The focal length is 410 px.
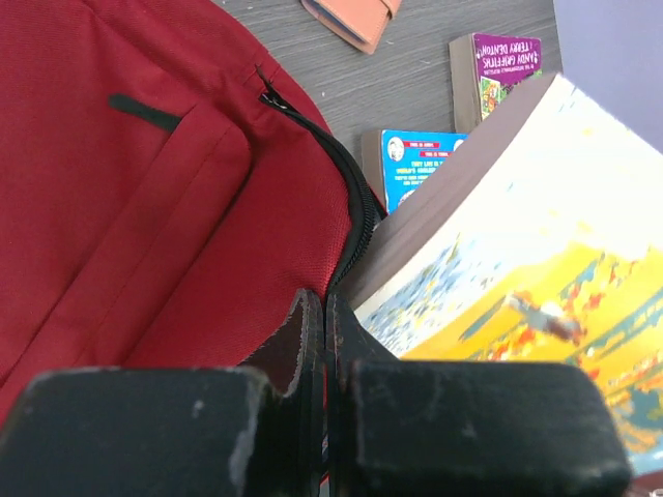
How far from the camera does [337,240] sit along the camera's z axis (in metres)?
0.154

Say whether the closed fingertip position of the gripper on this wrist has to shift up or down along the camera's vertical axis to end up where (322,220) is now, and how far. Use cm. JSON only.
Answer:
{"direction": "up", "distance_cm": 3.0}

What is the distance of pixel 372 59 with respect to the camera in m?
0.392

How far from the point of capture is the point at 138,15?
0.248 m

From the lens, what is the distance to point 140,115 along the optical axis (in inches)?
10.35

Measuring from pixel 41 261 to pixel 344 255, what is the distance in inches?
7.74

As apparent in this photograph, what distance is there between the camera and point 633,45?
501 mm

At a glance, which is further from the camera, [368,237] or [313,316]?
[368,237]

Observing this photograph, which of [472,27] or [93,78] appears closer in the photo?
[93,78]

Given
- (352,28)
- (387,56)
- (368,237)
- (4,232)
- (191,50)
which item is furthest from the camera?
(387,56)

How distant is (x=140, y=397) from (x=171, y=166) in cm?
26.4

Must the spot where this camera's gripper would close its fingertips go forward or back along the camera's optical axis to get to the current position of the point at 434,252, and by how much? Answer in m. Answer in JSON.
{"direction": "back", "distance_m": 0.022}

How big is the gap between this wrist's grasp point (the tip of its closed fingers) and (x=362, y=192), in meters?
0.047

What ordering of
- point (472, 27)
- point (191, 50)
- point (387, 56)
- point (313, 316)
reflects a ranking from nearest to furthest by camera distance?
point (313, 316) → point (191, 50) → point (387, 56) → point (472, 27)

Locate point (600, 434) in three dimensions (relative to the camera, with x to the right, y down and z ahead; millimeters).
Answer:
(21, 14, 32)

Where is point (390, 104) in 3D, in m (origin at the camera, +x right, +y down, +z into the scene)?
(0.058, -0.147, 0.408)

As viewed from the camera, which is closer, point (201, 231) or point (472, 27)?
point (201, 231)

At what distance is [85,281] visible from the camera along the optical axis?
0.251 metres

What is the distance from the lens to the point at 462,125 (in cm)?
44.8

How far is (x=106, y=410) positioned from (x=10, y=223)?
25.7 cm

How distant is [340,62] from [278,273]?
0.281m

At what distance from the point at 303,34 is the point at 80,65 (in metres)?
0.186

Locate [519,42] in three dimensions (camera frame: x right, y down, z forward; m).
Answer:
(0.213, -0.237, 0.458)

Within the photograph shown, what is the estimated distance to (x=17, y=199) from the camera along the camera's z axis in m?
0.229

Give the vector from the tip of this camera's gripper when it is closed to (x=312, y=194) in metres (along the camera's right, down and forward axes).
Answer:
(-0.005, -0.042, 0.024)

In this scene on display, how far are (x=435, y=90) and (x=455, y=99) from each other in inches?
1.12

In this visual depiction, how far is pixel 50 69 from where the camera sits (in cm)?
23.4
